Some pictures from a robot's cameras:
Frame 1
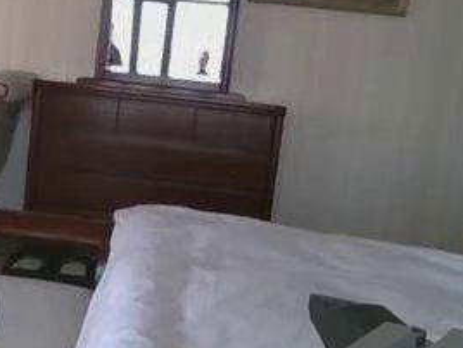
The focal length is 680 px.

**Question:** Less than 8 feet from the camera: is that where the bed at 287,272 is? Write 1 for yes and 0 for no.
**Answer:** 1

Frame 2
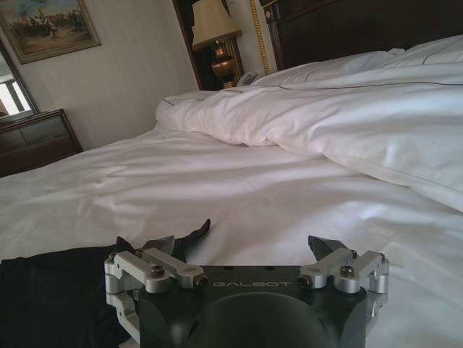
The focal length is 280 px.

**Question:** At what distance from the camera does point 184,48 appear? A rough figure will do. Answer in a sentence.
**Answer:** That's 11 feet.

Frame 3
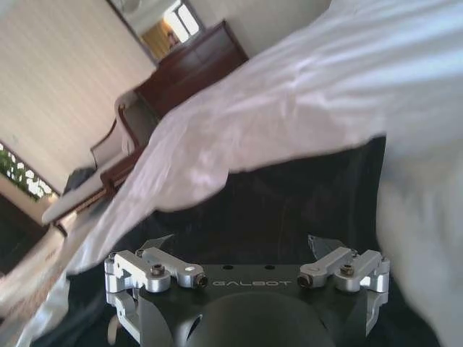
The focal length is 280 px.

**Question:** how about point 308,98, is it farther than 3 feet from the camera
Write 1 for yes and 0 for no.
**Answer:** 0

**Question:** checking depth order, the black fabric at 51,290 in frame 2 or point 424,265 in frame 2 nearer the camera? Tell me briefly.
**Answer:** Point 424,265 in frame 2, by the look of it.

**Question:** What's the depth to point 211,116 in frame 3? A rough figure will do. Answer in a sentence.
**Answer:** That's 3 feet.

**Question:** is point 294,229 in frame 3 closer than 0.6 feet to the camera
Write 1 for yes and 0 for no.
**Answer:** 0

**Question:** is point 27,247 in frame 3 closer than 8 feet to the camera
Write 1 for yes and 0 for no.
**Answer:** 0

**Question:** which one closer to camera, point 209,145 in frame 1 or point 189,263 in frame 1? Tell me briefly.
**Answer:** Going with point 189,263 in frame 1.

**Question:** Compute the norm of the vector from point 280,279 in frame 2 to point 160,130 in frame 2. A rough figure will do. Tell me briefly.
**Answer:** Just about 5 feet.

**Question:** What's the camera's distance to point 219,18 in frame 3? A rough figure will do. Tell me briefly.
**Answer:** 10 feet from the camera.

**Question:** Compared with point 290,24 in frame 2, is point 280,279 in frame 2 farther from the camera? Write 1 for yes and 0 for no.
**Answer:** 0

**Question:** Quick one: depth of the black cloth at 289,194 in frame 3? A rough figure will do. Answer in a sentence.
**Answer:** The depth is 1 foot.

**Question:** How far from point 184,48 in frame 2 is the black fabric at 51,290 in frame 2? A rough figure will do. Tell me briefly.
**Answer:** Roughly 12 feet in a straight line.

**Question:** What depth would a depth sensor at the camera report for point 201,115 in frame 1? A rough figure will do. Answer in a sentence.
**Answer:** The camera is 10 feet from point 201,115 in frame 1.

